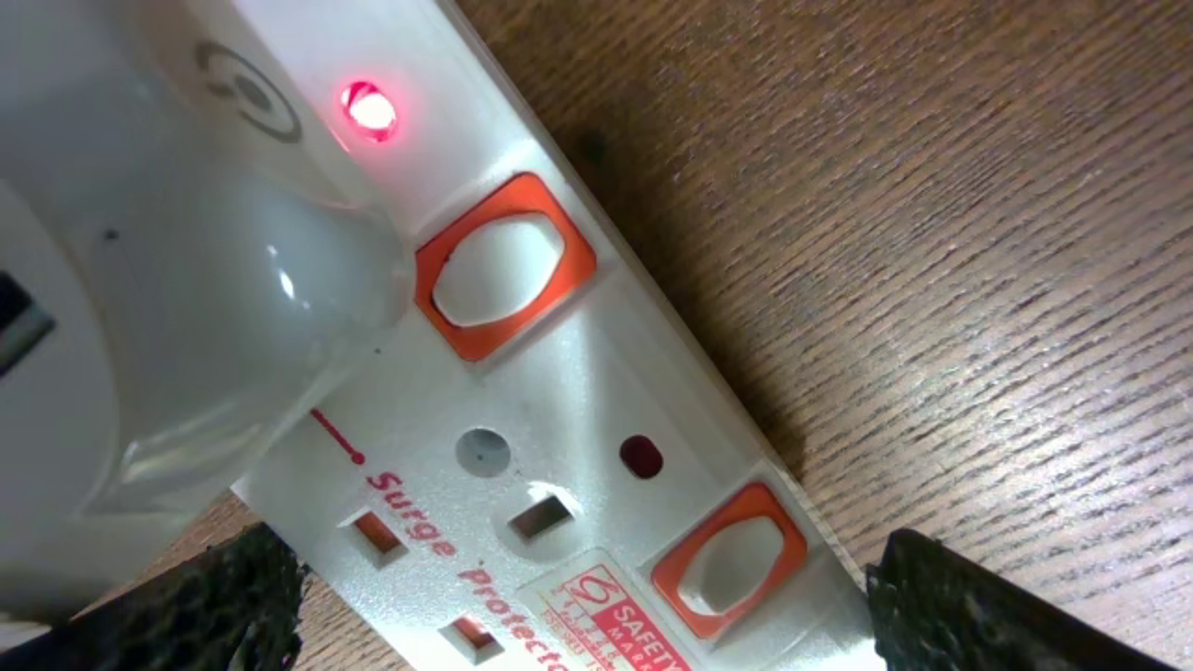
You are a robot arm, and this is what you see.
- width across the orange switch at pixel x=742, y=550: 2.1 cm
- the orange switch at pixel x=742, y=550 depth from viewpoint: 8.8 cm
